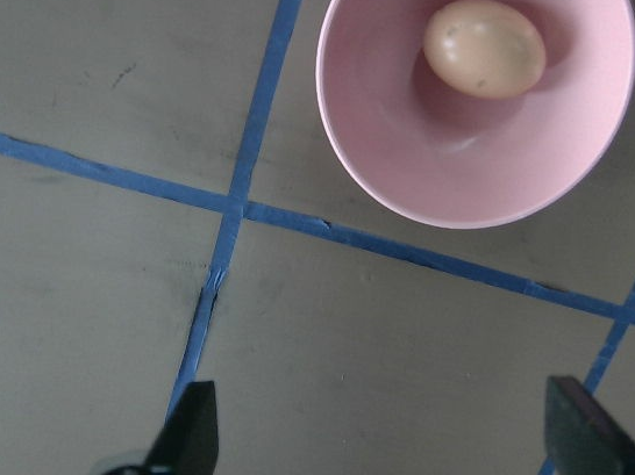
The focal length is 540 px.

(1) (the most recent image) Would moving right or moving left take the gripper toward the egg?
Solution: right
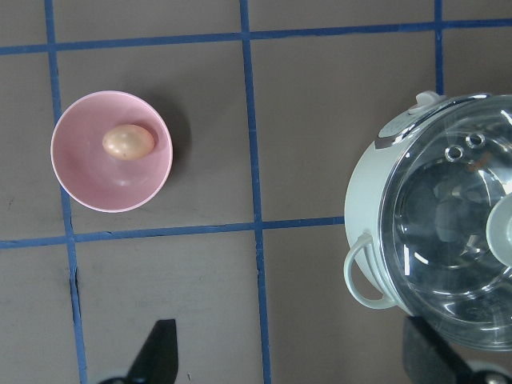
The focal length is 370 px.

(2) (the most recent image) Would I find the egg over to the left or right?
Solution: left
